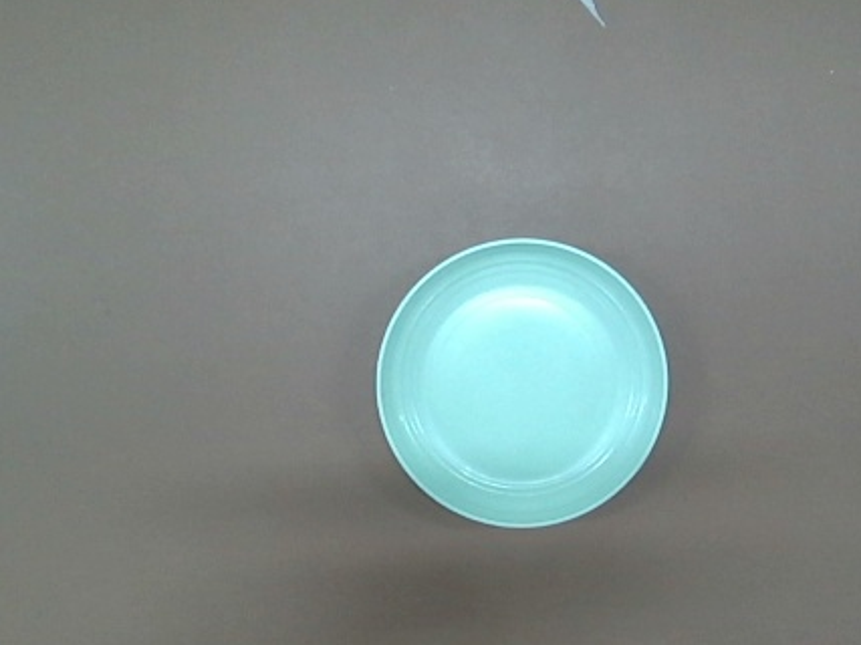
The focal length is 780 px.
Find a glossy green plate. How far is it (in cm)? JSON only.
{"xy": [519, 385], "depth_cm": 54.9}
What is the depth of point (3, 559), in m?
0.56
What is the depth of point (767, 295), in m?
0.55
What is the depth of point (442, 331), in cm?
54.3
